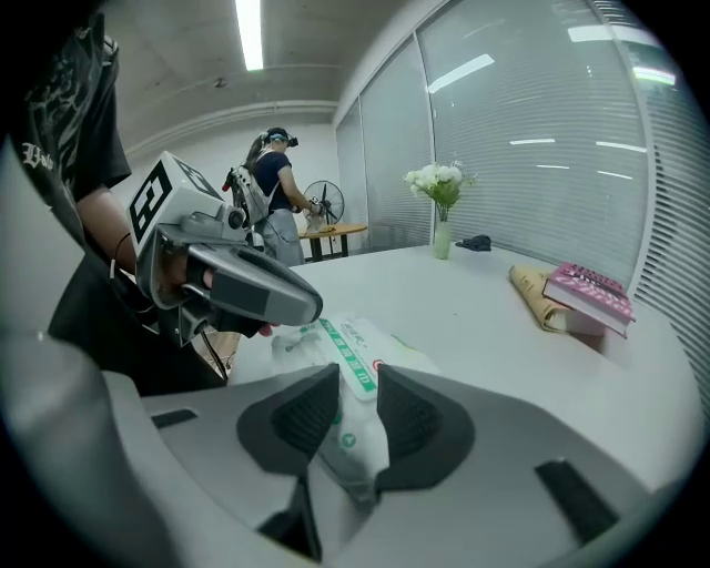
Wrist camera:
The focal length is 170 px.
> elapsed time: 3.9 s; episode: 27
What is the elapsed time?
The elapsed time is 3.9 s.
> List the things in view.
Grippers, plastic package, books, flowers, vase, tables, fan, backpack, two people
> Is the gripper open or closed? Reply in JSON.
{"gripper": "nearly closed"}
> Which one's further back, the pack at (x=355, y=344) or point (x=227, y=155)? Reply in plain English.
I'd go with point (x=227, y=155).
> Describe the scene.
A gripper's dark jaws are at a white and green plastic package on a white table, with another handheld gripper held by a person on the left. A vase of white flowers, a small dark item and some books are also on the table. In the background, a person with a backpack and headgear stands by a wooden table near a fan.
